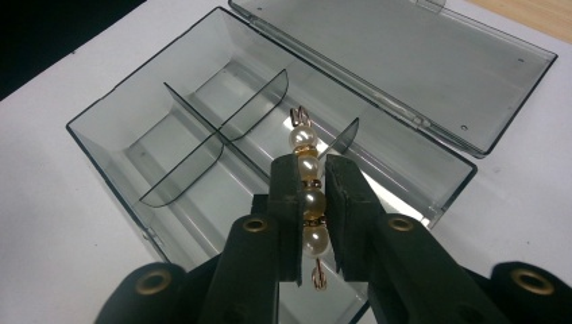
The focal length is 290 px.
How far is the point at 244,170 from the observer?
0.188m

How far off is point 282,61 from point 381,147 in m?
0.082

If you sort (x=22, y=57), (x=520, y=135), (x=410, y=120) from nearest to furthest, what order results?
(x=410, y=120), (x=520, y=135), (x=22, y=57)

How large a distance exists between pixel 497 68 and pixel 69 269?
30.0cm

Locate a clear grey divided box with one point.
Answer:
(182, 145)

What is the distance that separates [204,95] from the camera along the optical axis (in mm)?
221

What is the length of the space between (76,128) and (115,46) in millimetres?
131

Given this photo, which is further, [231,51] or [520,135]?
[231,51]

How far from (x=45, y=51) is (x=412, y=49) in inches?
13.09

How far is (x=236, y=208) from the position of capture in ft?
0.588

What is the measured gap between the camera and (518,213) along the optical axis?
6.06 inches

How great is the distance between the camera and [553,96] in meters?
0.179

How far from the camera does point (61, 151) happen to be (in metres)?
0.223

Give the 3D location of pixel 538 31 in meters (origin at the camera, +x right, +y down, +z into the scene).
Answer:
(0.175, -0.090, 0.202)

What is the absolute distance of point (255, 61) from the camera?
0.728 feet

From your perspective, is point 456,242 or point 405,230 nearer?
point 405,230

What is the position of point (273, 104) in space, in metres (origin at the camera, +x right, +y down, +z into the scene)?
(-0.008, -0.039, 0.202)

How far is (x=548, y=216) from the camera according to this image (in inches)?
5.96
